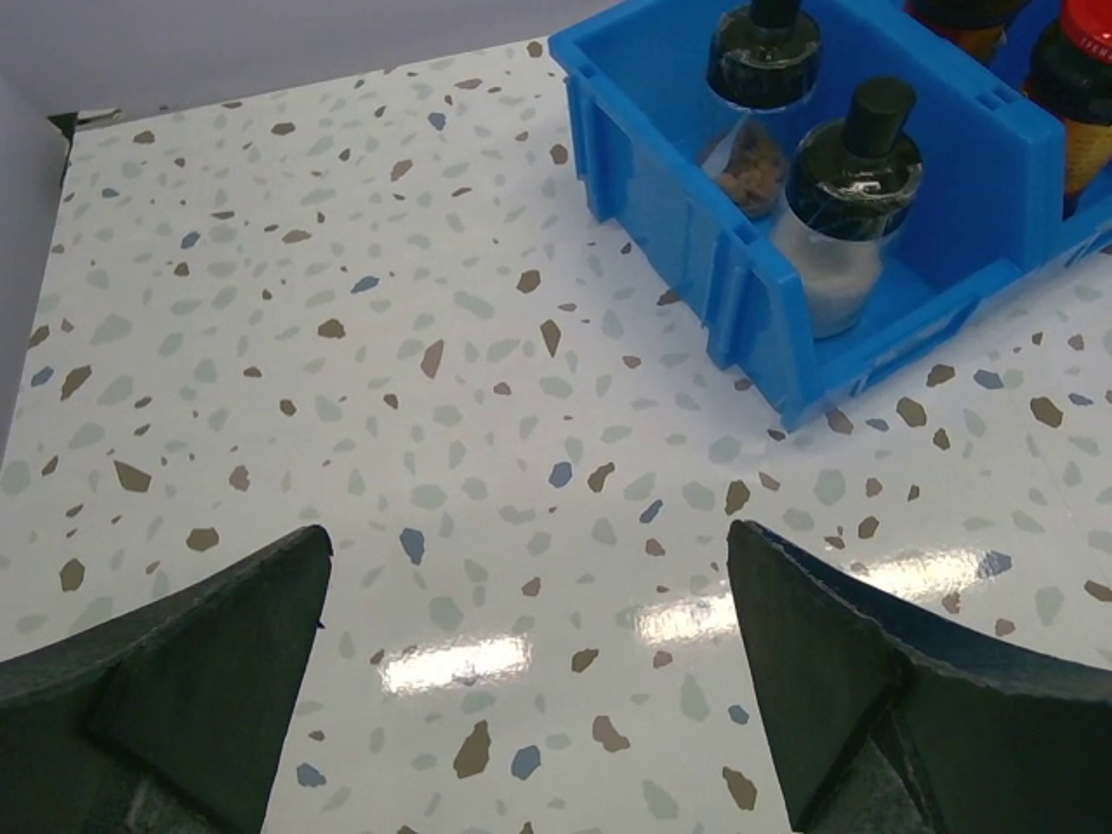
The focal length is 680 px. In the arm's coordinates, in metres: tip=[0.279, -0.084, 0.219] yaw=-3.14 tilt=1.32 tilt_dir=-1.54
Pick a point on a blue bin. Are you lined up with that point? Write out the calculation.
Blue bin: pixel (986, 230)
Where the gripper would land, going straight down: (593, 664)
Error right in the picture ≈ 0.213 m
Error up in the picture ≈ 0.201 m
Picture right, in the arm's axes = (cos(yaw), sin(yaw)) = (cos(-3.14), sin(-3.14)) = (-1.000, -0.002)
Picture up, in the arm's axes = (-sin(yaw), cos(yaw)) = (0.002, -1.000)
Move = error right * picture right + error up * picture up = 0.213 * (-1.000, -0.002) + 0.201 * (0.002, -1.000) = (-0.213, -0.201) m
Target = tip + move = (0.279, -0.084) + (-0.213, -0.201) = (0.066, -0.285) m
Length of the move = sqrt((-0.213)^2 + (-0.201)^2) = 0.293 m
Lined up (within 0.02 m)? 0.293 >= 0.02, so no
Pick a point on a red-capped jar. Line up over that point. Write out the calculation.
Red-capped jar: pixel (1071, 59)
Where the gripper would land, going straight down: (593, 664)
Error right in the picture ≈ 0.234 m
Error up in the picture ≈ 0.244 m
Picture right, in the arm's axes = (cos(yaw), sin(yaw)) = (cos(-3.14), sin(-3.14)) = (-1.000, -0.002)
Picture up, in the arm's axes = (-sin(yaw), cos(yaw)) = (0.002, -1.000)
Move = error right * picture right + error up * picture up = 0.234 * (-1.000, -0.002) + 0.244 * (0.002, -1.000) = (-0.234, -0.244) m
Target = tip + move = (0.279, -0.084) + (-0.234, -0.244) = (0.045, -0.328) m
Length of the move = sqrt((-0.234)^2 + (-0.244)^2) = 0.338 m
Already lined up (within 0.02 m)? 0.338 >= 0.02, so no
